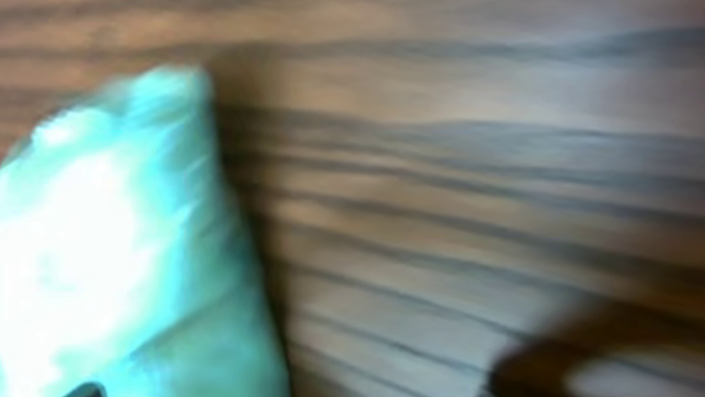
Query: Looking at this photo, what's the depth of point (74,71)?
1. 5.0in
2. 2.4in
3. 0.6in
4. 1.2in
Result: 1.
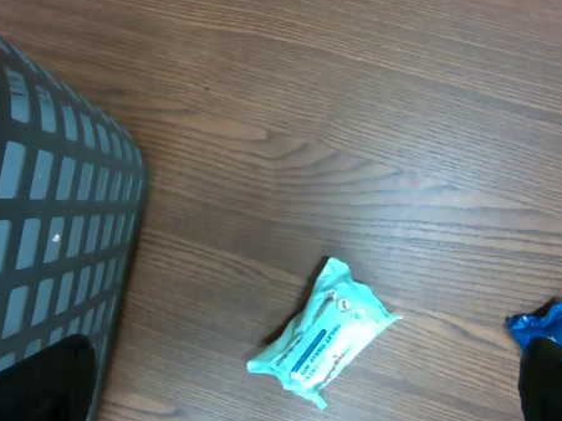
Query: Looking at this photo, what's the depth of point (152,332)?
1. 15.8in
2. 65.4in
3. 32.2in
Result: 1.
